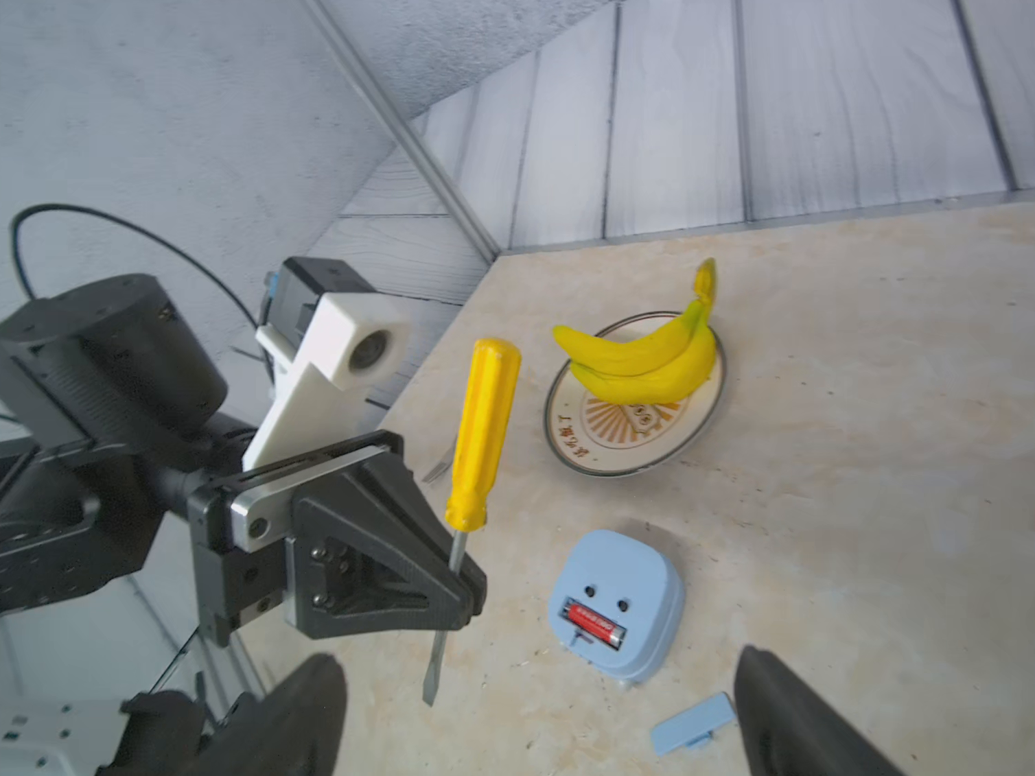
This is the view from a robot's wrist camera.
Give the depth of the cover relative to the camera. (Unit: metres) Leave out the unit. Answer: 0.299
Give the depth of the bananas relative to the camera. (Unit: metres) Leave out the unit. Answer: 0.431
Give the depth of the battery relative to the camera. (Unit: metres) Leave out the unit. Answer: 0.336
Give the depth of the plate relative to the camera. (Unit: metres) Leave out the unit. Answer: 0.490
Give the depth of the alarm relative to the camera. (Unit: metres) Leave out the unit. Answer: 0.337
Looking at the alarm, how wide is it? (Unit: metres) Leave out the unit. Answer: 0.094
